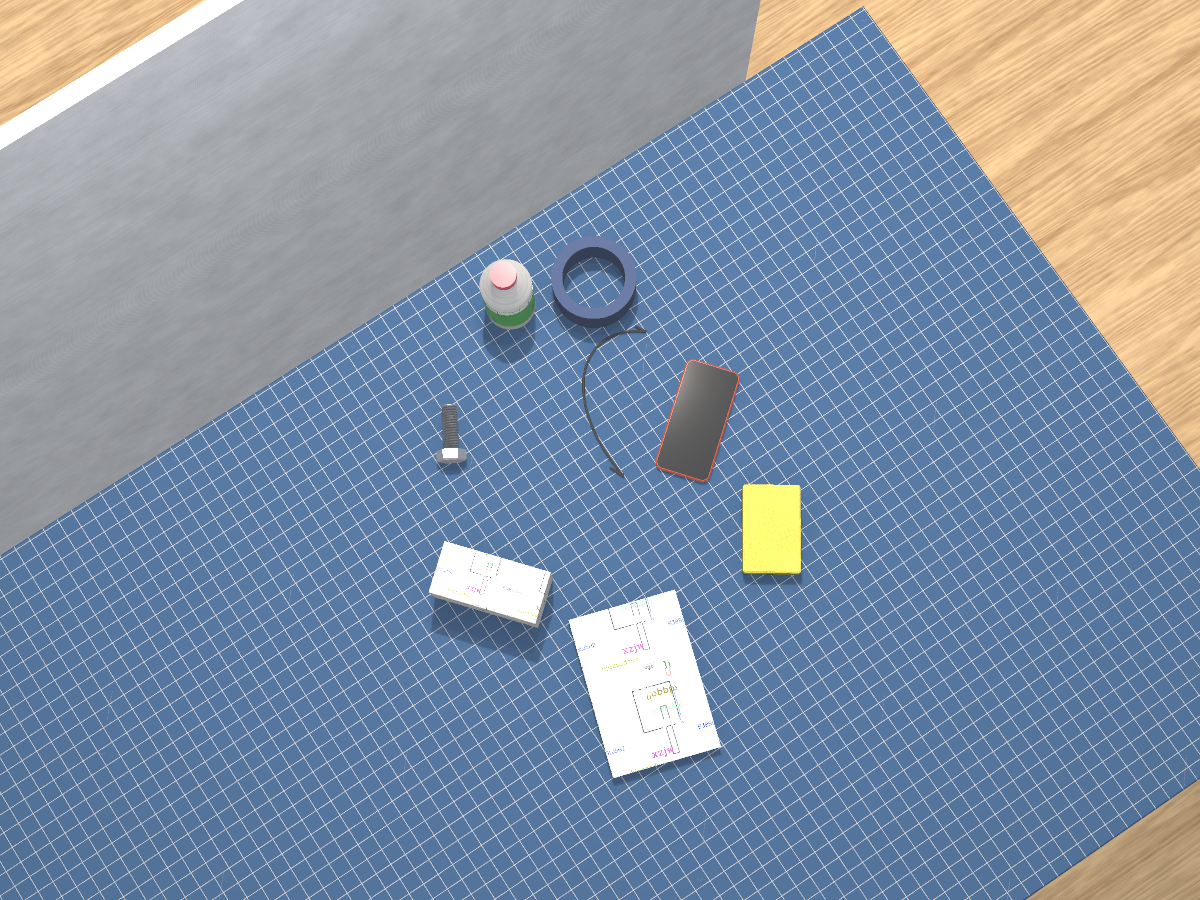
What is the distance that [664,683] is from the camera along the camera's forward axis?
6.865 ft

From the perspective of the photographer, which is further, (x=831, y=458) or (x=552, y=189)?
(x=552, y=189)

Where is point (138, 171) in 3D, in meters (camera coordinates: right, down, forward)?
(-0.497, -0.300, 1.915)

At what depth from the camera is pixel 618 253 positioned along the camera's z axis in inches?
84.46

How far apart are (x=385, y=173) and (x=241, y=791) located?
0.823 meters

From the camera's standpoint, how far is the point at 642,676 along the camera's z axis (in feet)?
6.870

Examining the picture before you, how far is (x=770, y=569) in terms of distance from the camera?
6.903 ft

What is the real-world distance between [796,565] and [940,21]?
53.30 inches

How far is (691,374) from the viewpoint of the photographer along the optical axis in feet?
7.088

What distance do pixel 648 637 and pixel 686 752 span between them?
0.141 m

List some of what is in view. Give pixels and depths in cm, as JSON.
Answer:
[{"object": "bolt", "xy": [450, 437], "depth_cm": 213.5}, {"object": "box", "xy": [491, 584], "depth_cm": 205.6}]

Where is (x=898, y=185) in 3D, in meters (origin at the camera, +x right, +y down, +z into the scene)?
(0.370, -0.328, 2.205)

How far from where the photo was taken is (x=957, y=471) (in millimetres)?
2146

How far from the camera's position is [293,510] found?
7.042 feet

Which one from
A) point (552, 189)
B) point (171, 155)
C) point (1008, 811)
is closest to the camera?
point (171, 155)

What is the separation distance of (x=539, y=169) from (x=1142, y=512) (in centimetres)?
107.4

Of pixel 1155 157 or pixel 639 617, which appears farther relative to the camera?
pixel 1155 157

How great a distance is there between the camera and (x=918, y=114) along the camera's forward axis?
222.0 cm
